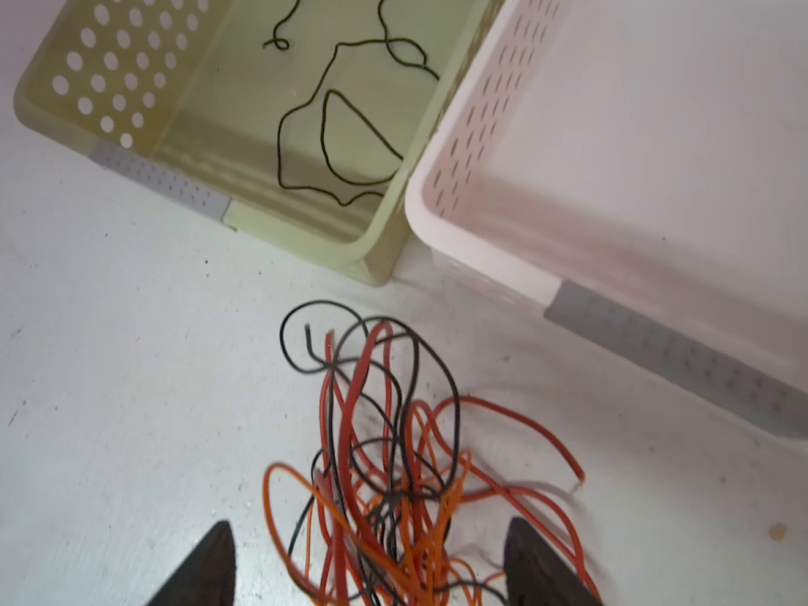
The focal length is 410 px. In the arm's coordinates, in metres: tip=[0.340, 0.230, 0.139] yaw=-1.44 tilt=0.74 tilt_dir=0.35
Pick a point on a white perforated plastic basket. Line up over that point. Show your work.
White perforated plastic basket: at (694, 177)
Going straight down, the gripper lands at: (405, 475)
Offset right in the picture ≈ 0.157 m
Offset up in the picture ≈ 0.141 m
Picture right, in the arm's axes = (cos(yaw), sin(yaw)) = (cos(-1.44), sin(-1.44)) = (0.130, -0.991)
Picture up, in the arm's axes = (-sin(yaw), cos(yaw)) = (0.991, 0.130)
Move = offset right × picture right + offset up × picture up = 0.157 × (0.130, -0.991) + 0.141 × (0.991, 0.130) = (0.160, -0.137) m
Goal = tip + move = (0.340, 0.230) + (0.160, -0.137) = (0.500, 0.093) m
Length of the move = √(0.160² + (-0.137)²) = 0.211 m
Lined up to begin with (within 0.02 m)? 0.211 ≥ 0.02, so no
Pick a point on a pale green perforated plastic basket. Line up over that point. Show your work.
Pale green perforated plastic basket: at (155, 82)
Going straight down, the gripper lands at: (405, 475)
Offset right in the picture ≈ -0.156 m
Offset up in the picture ≈ 0.229 m
Picture right, in the arm's axes = (cos(yaw), sin(yaw)) = (cos(-1.44), sin(-1.44)) = (0.130, -0.991)
Picture up, in the arm's axes = (-sin(yaw), cos(yaw)) = (0.991, 0.130)
Move = offset right × picture right + offset up × picture up = -0.156 × (0.130, -0.991) + 0.229 × (0.991, 0.130) = (0.207, 0.184) m
Goal = tip + move = (0.340, 0.230) + (0.207, 0.184) = (0.547, 0.414) m
Length of the move = √(0.207² + 0.184²) = 0.277 m
Lined up to begin with (within 0.02 m)? 0.277 ≥ 0.02, so no
